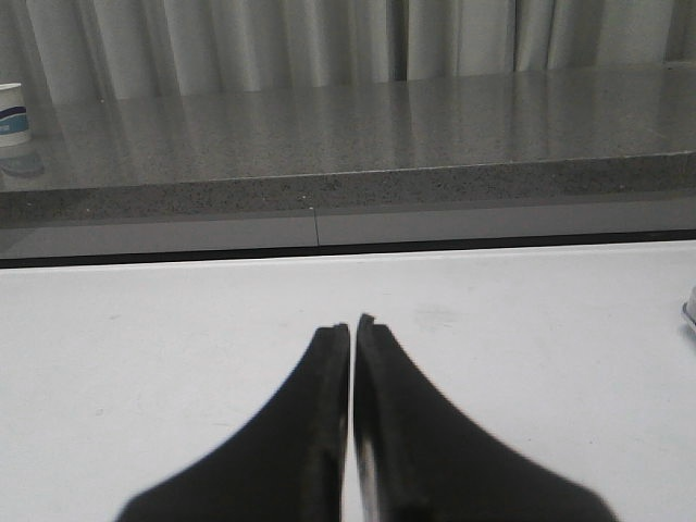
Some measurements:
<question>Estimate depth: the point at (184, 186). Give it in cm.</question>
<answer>57.8 cm.</answer>
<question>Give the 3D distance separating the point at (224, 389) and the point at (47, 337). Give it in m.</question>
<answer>0.201 m.</answer>
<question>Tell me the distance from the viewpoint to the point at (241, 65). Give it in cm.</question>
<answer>116.6 cm.</answer>
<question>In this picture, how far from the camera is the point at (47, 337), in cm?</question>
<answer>48.9 cm.</answer>
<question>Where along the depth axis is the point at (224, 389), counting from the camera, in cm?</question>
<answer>40.4 cm.</answer>
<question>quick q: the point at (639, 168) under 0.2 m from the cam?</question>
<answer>No.</answer>
